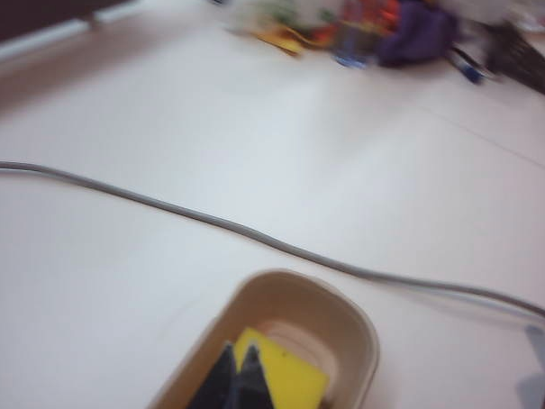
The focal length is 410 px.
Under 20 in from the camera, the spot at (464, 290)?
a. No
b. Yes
b
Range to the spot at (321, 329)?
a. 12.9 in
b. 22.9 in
a
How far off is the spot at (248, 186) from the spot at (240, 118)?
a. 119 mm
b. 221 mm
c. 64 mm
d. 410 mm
a
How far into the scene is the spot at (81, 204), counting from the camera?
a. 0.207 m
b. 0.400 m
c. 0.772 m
b
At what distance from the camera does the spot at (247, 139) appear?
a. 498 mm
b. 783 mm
a
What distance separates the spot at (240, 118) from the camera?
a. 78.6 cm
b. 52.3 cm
b
